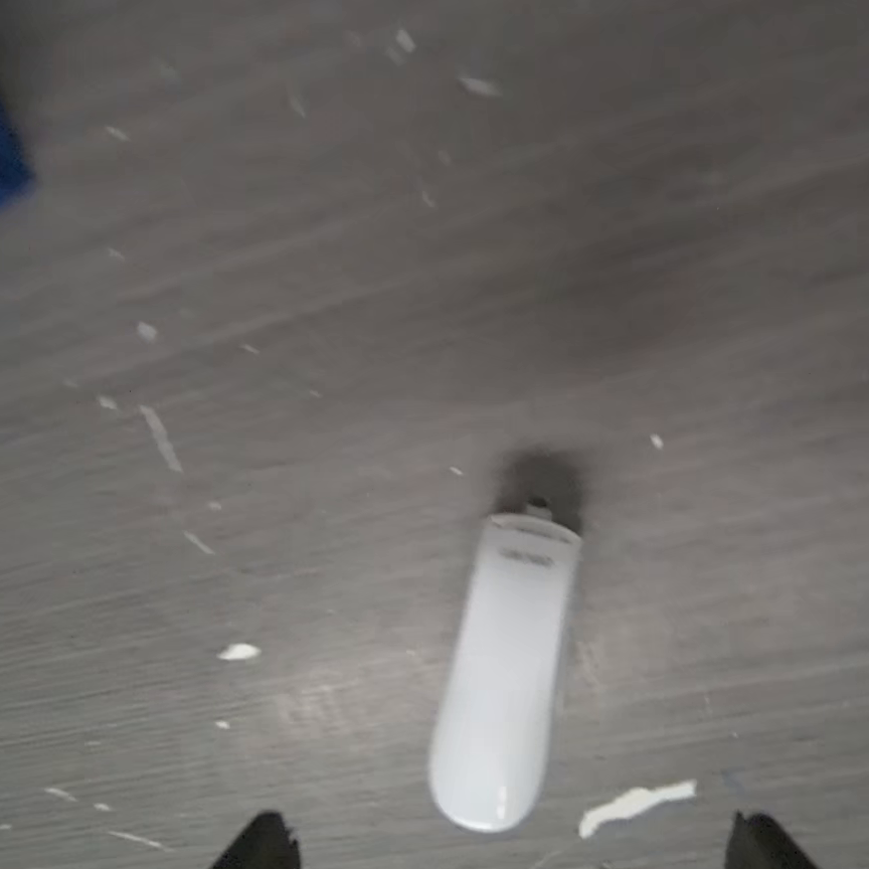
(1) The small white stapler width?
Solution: 2.2 cm
